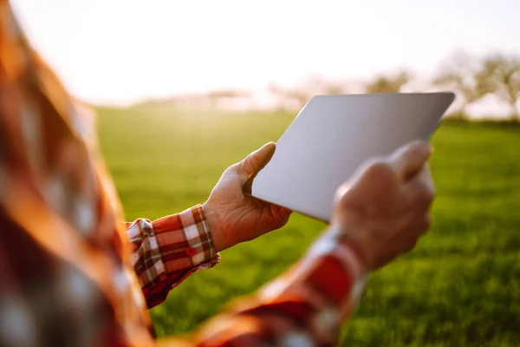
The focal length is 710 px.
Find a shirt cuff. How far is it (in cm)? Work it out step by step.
Pixel: (185, 243)
Edge pixels: (182, 212), (188, 275)
Apparent span = sqrt((188 - 182)**2 + (275 - 212)**2) = 63 px
Actual span ~ 7.9 cm
Depth = focal length * actual span / apparent span = 710 * 7.9 / 63 = 89.0 cm
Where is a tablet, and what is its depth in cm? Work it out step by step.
Pixel: (341, 145)
Edge pixels: (250, 193), (451, 93)
Apparent span = sqrt((451 - 250)**2 + (193 - 93)**2) = 225 px
Actual span ~ 25.9 cm
Depth = focal length * actual span / apparent span = 710 * 25.9 / 225 = 81.7 cm
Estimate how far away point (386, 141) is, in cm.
76.0
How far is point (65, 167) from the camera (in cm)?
50.3
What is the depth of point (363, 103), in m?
0.827
